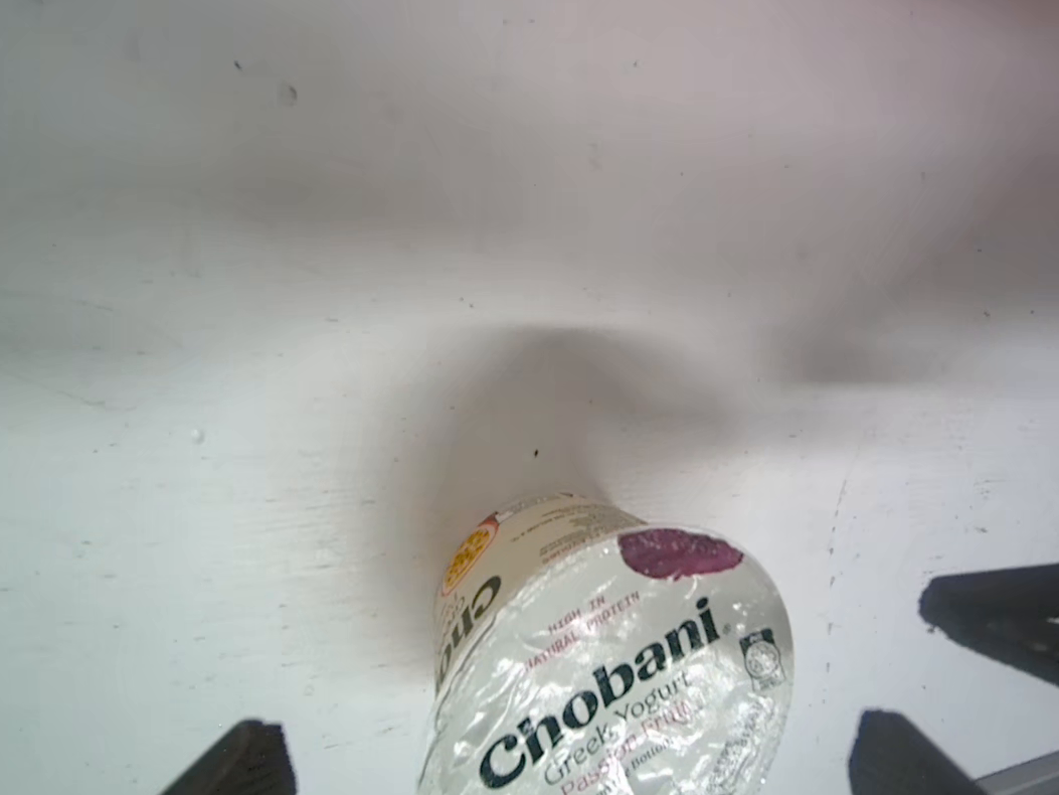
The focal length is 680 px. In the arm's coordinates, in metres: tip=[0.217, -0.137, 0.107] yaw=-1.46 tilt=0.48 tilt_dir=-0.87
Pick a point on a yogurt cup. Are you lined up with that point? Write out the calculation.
Yogurt cup: at (618, 647)
Where the gripper would land: (491, 594)
Offset right in the picture ~ 0.025 m
Offset up in the picture ~ -0.014 m
Picture right, in the arm's axes = (cos(yaw), sin(yaw)) = (cos(-1.46), sin(-1.46)) = (0.111, -0.994)
Picture up, in the arm's axes = (-sin(yaw), cos(yaw)) = (0.994, 0.111)
Move = offset right * picture right + offset up * picture up = 0.025 * (0.111, -0.994) + (-0.014) * (0.994, 0.111) = (-0.011, -0.026) m
Target = tip + move = (0.217, -0.137) + (-0.011, -0.026) = (0.206, -0.163) m
Distance to move = sqrt((-0.011)**2 + (-0.026)**2) = 0.028 m
Lined up (within 0.02 m)? 0.028 >= 0.02, so no
